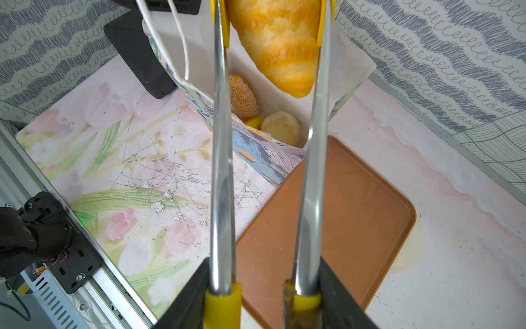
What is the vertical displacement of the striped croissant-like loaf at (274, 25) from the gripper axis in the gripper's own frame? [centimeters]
10.4 centimetres up
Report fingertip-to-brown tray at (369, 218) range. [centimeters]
39.7 centimetres
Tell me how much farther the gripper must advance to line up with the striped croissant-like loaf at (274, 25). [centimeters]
5.7 centimetres
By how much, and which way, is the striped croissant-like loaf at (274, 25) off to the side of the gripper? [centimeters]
0.7 centimetres to the right
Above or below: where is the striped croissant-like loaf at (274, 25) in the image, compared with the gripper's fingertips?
above
